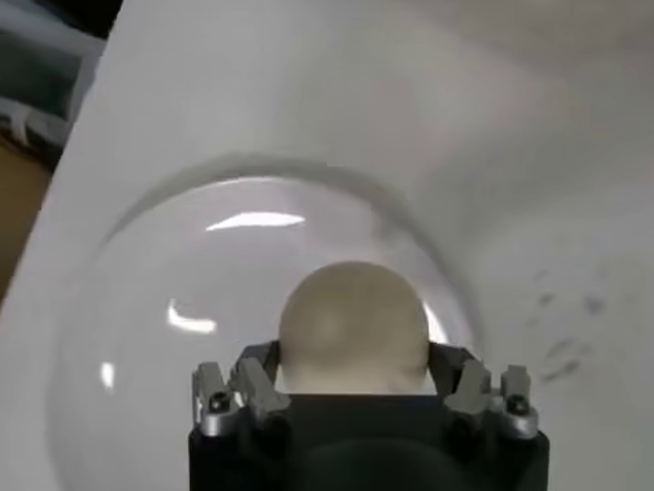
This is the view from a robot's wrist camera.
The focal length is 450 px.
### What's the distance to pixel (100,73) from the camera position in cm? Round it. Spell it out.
thirty-six centimetres

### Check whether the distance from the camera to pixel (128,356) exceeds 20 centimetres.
yes

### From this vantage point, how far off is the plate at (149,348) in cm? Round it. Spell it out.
thirty-five centimetres

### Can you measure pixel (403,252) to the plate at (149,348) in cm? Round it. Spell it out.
twenty-one centimetres

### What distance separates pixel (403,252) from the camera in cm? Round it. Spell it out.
thirty-five centimetres

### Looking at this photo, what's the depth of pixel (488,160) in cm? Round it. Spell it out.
thirty-seven centimetres

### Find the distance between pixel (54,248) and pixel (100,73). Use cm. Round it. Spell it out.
fourteen centimetres

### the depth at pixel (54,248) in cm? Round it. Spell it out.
thirty-six centimetres

